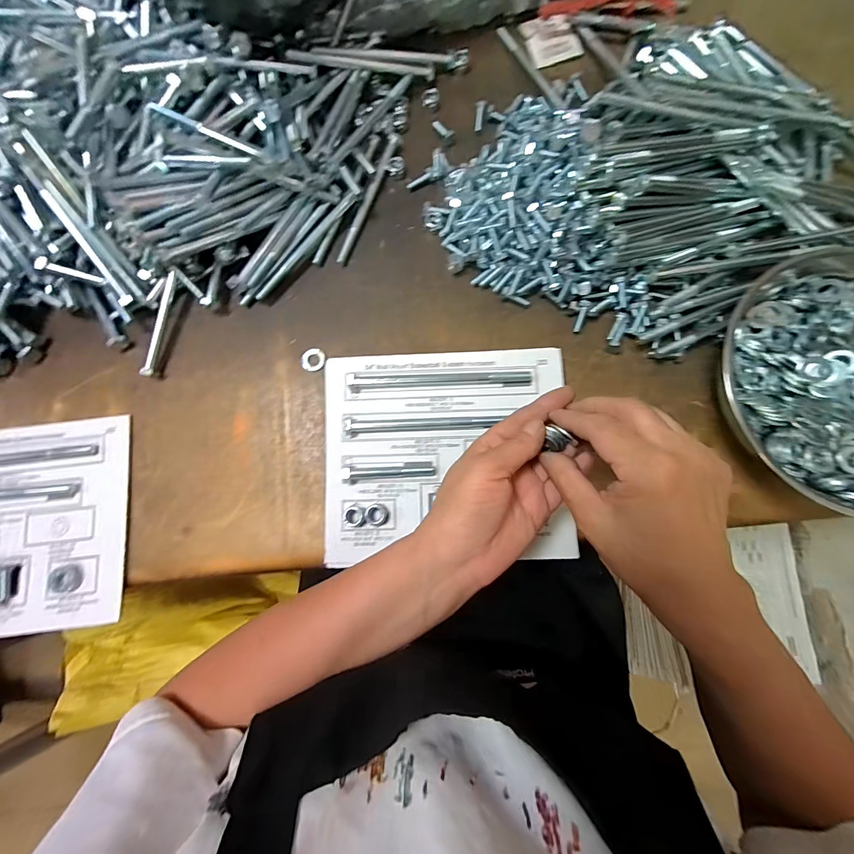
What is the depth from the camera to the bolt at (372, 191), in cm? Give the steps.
Edges: (396, 134), (340, 264)
Real size across the line of sight ≈ 15.2 cm
Apparent size = sqrt((396 - 340)^2 + (264 - 134)^2) = 142 px
Focal length ≈ 380 px
Depth = focal length * real size / apparent size = 380 * 15.2 / 142 = 40.7 cm
